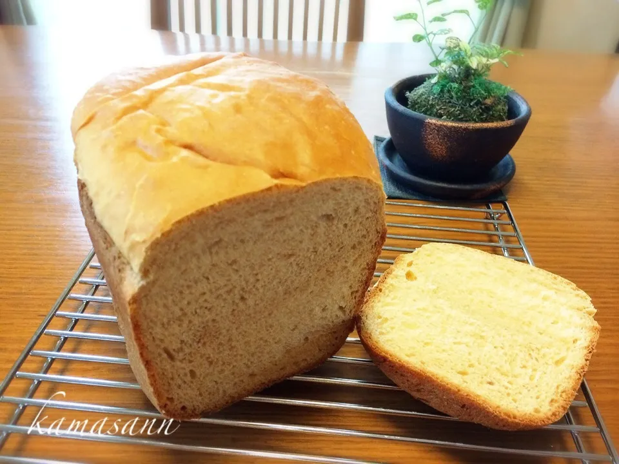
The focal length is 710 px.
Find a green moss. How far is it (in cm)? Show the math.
Location: (461, 100)
Endpoints: (406, 96), (507, 102)
Size in the image = √((507 − 406)² + (102 − 96)²) = 101 px
True size ≈ 6.7 cm
Distance from the camera = focal length × true size / size in the image = 710 × 6.7 / 101 = 47.1 cm
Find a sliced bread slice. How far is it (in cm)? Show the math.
Location: (481, 334)
Endpoints: (365, 301), (587, 365)
Size in the image = √((587 − 365)² + (365 − 301)²) = 231 px
True size ≈ 11.6 cm
Distance from the camera = focal length × true size / size in the image = 710 × 11.6 / 231 = 35.7 cm
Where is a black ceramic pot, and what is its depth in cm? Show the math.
Location: (451, 137)
Endpoints: (389, 128), (515, 144)
Size in the image = √((515 − 389)² + (144 − 128)²) = 127 px
True size ≈ 8.6 cm
Distance from the camera = focal length × true size / size in the image = 710 × 8.6 / 127 = 48.1 cm
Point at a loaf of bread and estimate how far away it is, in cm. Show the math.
Location: (226, 221)
Endpoints: (200, 56), (252, 391)
Size in the image = √((252 − 200)² + (391 − 56)²) = 339 px
True size ≈ 15.1 cm
Distance from the camera = focal length × true size / size in the image = 710 × 15.1 / 339 = 31.6 cm
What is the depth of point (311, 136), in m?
0.315
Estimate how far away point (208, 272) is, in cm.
30.3
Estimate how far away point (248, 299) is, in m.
0.323
